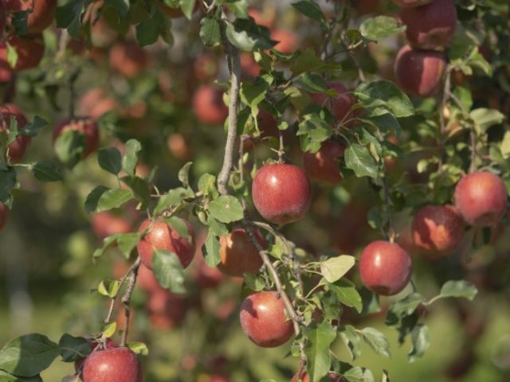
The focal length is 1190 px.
(1) Would a 0.54 ft slot accommodate the ripe red apple at <281, 192> widthwise?
[a] No
[b] Yes
Solution: [b] Yes
(2) Let me know the depth of the twig at <128, 298>.
[a] 2 ft
[b] 3 ft
[c] 5 ft
[d] 9 ft
Solution: [c] 5 ft
